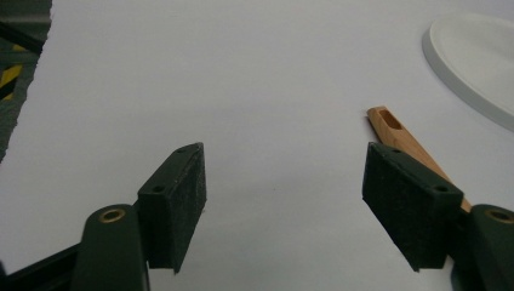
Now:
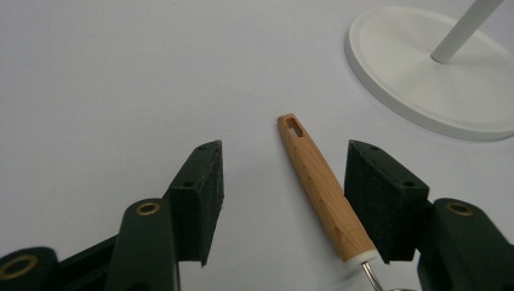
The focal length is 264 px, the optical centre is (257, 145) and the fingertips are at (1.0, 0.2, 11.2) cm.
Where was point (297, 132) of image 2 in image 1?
[391, 125]
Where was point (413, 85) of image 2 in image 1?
[504, 90]
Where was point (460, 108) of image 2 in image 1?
out of view
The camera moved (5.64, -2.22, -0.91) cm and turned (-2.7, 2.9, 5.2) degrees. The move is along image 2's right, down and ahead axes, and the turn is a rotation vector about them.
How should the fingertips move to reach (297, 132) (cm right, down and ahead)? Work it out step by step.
In image 1: (391, 125)
Lens distortion: small
Corrected for the turn = (391, 125) rotated by (2.7, -2.9, -5.2) degrees = (372, 102)
Disparity in x = 372 - 297 = 75 px
Pixels from centre = 372 - 257 = 115 px
Depth = (focal length * move right - pixels from centre * move ahead) / disparity = (264 * 5.64 - 115 * (-0.91)) / 75 = (1488.96 - (-104.65)) / 75 = 1593.61 / 75 = 21.2 cm
Right of the camera = (x - centre x) * depth / focal length = (297 - 257) * 21.2 / 264 = 3.2 cm
Down from the camera = (y - centre y) * depth / focal length = (132 - 145) * 21.2 / 264 = -1.0 cm
Offset = (right, down, depth) - fingertips = (3.2, -1.0, 21.2) - (1.0, 0.2, 11.2) = (2.2, -1.2, 10.0) cm
Between the fingers? no
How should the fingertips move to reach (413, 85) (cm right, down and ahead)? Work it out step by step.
In image 1: (504, 90)
Lens distortion: small
Corrected for the turn = (504, 90) rotated by (2.7, -2.9, -5.2) degrees = (477, 59)
Disparity in x = 477 - 413 = 64 px
Pixels from centre = 477 - 257 = 220 px
Depth = (focal length * move right - pixels from centre * move ahead) / disparity = (264 * 5.64 - 220 * (-0.91)) / 64 = (1488.96 - (-200.2)) / 64 = 1689.16 / 64 = 26.4 cm
Right of the camera: about 15.8 cm
Down from the camera: about -6.1 cm
Offset = (right, down, depth) - fingertips = (15.8, -6.1, 26.4) - (1.0, 0.2, 11.2) = (14.8, -6.3, 15.2) cm
Between the fingers? no
